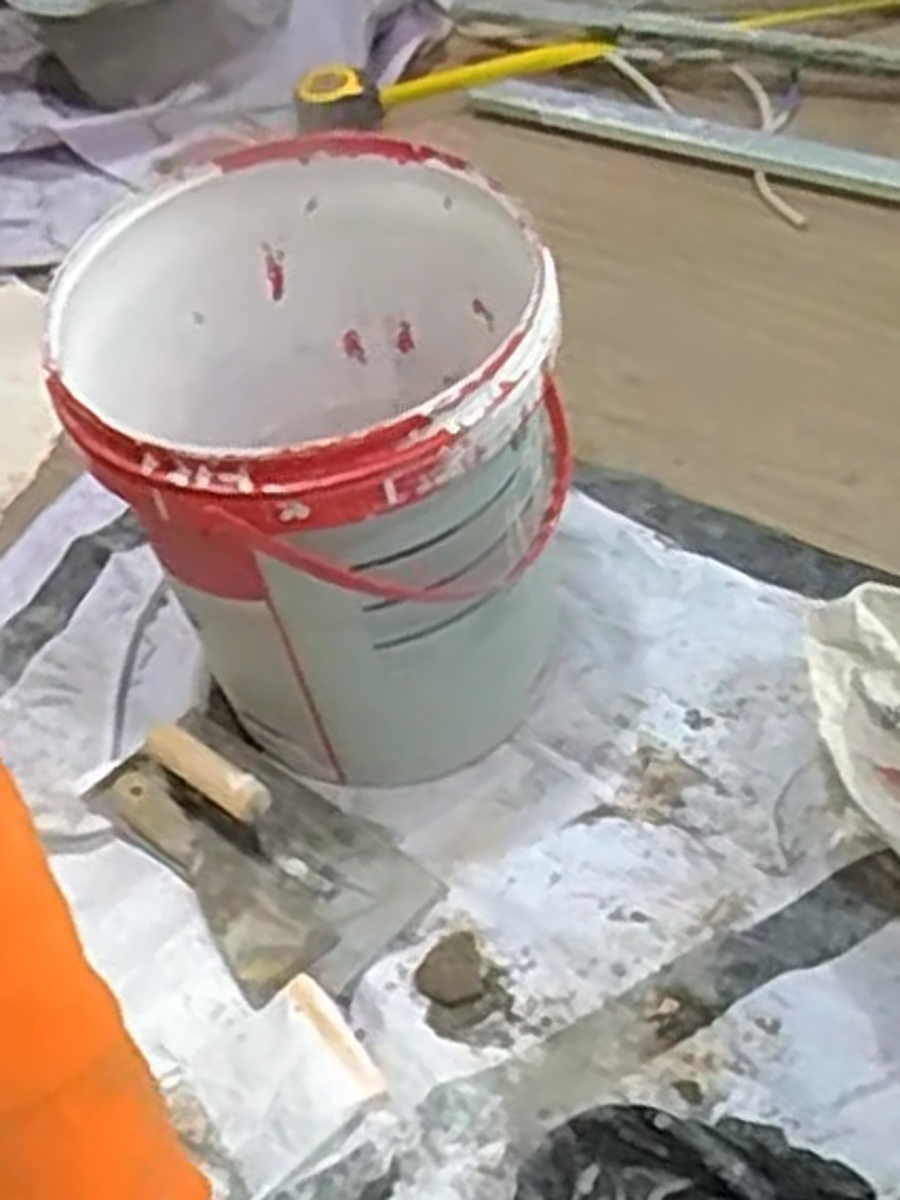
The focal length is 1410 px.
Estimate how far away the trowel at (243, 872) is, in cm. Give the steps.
Edges: (141, 745), (373, 965)
Real size ≈ 22.5 cm
Size in pixels = √((373 - 141)² + (965 - 745)²) = 320 px
Distance = focal length × real size / size in pixels = 1410 × 22.5 / 320 = 99.1 cm
